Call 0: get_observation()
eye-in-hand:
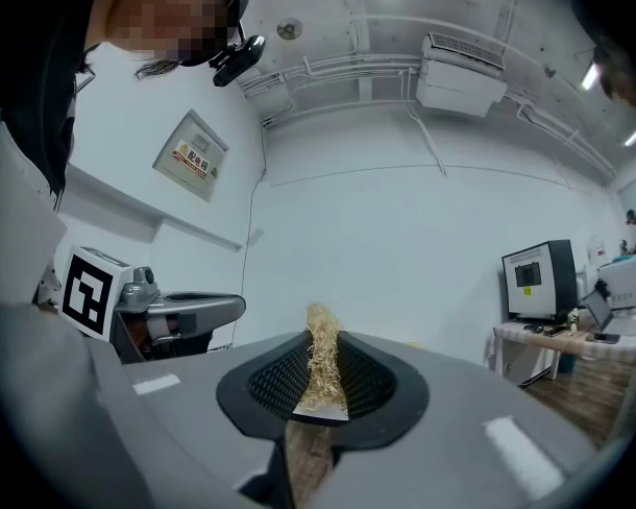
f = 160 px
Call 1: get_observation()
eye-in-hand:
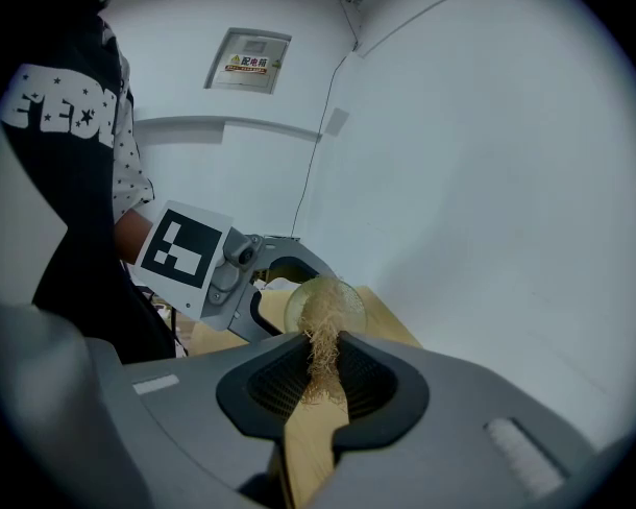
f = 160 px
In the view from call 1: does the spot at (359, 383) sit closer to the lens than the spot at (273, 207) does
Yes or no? yes
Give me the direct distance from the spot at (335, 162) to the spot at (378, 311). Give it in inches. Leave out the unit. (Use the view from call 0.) 51.4
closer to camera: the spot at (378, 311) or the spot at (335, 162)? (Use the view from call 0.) spot at (378, 311)
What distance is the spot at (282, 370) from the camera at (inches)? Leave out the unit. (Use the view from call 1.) 2.9
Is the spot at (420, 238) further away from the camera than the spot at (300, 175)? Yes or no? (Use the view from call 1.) no
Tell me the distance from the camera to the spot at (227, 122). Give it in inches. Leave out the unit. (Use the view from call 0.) 40.8
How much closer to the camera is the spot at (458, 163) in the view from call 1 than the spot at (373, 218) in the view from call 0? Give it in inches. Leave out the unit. 33.2
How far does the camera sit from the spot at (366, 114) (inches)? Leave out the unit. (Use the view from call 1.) 24.7
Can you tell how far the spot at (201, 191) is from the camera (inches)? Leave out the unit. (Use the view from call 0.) 36.3
